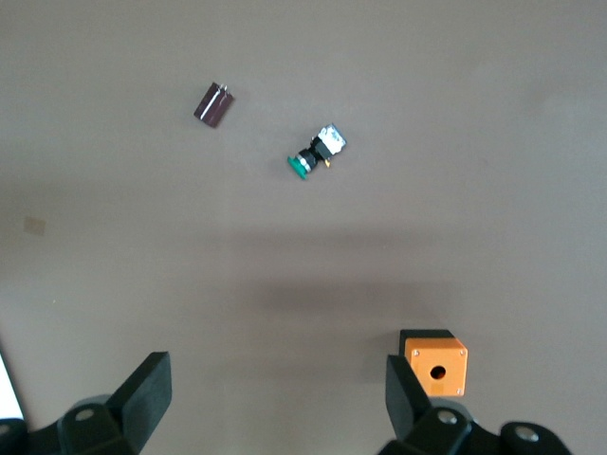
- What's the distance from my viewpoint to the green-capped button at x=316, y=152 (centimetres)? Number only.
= 49.4
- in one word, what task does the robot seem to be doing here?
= grasping
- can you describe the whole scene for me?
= a plain grey-beige surface is seen from above, with two black gripper fingers at the bottom. near the right finger is an orange and black box with a round hole in it, and farther up are a shiny dark maroon piece and a small part with a green cap. there's also a bright white patch at the left edge and a faint tan square on the surface.
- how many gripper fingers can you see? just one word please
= two
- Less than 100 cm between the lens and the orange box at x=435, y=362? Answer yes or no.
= yes
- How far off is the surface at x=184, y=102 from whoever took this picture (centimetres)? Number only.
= 50.3
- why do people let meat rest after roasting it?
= resting helps the meat hold on to its juices when you cut it.
